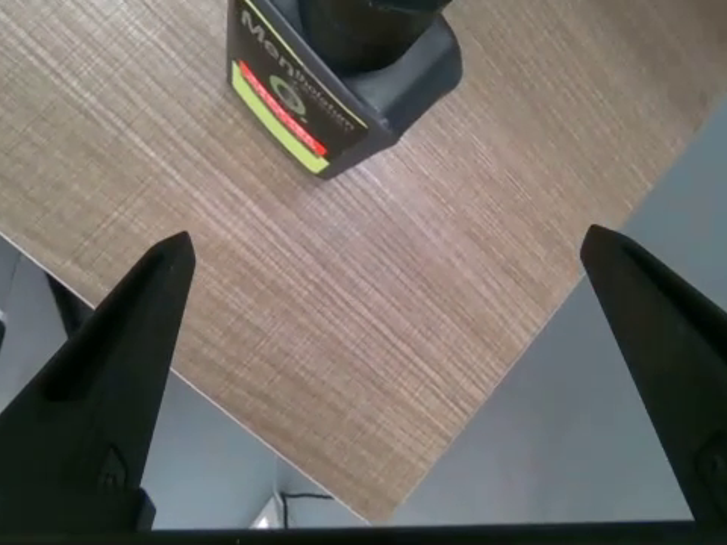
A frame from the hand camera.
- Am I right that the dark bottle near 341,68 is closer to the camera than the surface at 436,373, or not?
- Yes.
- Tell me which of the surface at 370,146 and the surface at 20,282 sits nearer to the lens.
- The surface at 370,146.
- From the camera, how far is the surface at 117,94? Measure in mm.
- About 202mm.
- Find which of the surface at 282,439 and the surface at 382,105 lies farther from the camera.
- The surface at 282,439.
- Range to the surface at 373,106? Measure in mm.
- About 130mm.
